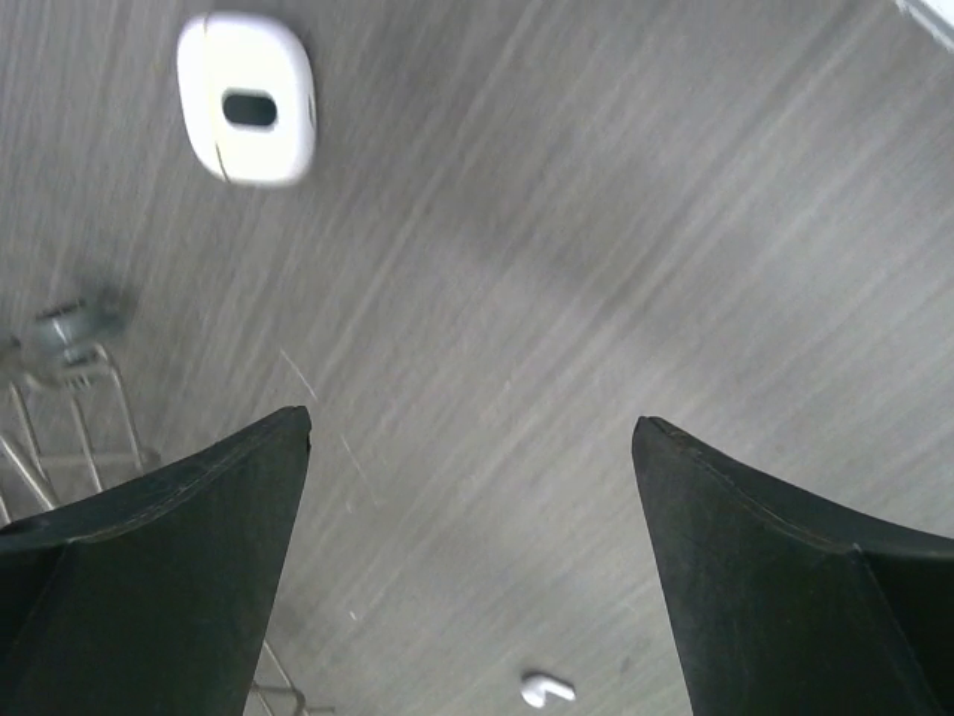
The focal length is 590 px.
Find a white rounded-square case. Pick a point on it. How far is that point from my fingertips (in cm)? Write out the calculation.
Where the fingertips would meet: at (468, 427), depth ≈ 14.9 cm
White rounded-square case: at (245, 97), depth ≈ 19.0 cm
Ahead = object depth - fingertip depth = 19.0 - 14.9 = 4.1 cm
Right of the fingertips ≈ -7.4 cm
Down from the fingertips ≈ -10.3 cm
Distance = sqrt(ahead^2 + right^2 + down^2) = sqrt(4.1^2 + (-7.4)^2 + (-10.3)^2) = 13.3 cm
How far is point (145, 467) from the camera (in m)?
0.309
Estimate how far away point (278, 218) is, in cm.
23.3
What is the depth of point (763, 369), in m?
0.234
